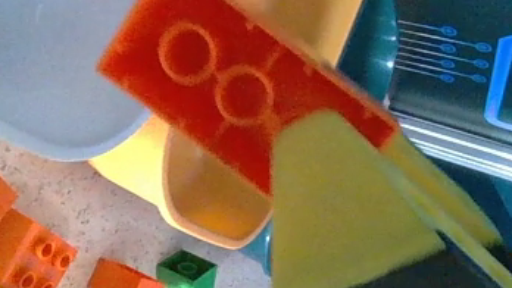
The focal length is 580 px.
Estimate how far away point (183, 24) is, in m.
0.131
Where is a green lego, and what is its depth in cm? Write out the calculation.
Position in the image: (189, 275)
Endpoints: (159, 264), (212, 287)
Apparent span = √((212 − 159)² + (287 − 264)²) = 58 px
Actual span ≈ 4.1 cm
Distance from the camera = focal length × actual span / apparent span = 580 × 4.1 / 58 = 41.0 cm
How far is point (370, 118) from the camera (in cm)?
12.5
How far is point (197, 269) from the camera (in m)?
0.409
